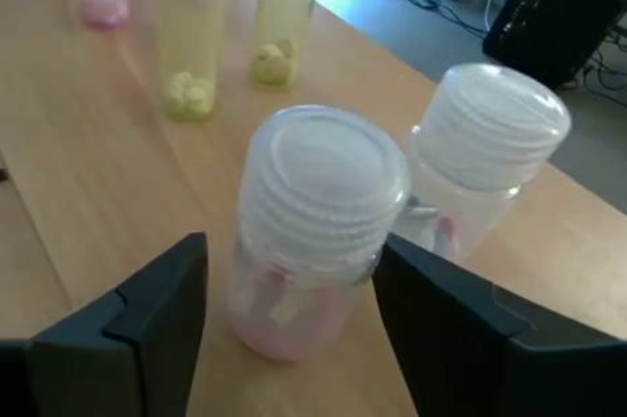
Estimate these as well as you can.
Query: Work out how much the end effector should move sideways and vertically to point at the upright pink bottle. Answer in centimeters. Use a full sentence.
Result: You point straight at the upright pink bottle after moving 0.2 cm to the right and 1.7 cm up.
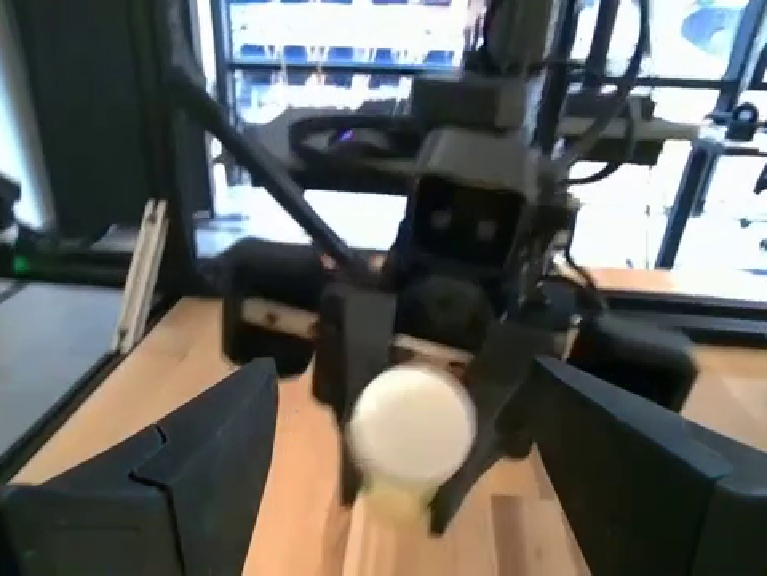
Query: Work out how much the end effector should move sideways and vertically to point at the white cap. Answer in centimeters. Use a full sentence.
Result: You point straight at the white cap after moving 0.0 cm to the right and 1.1 cm down.
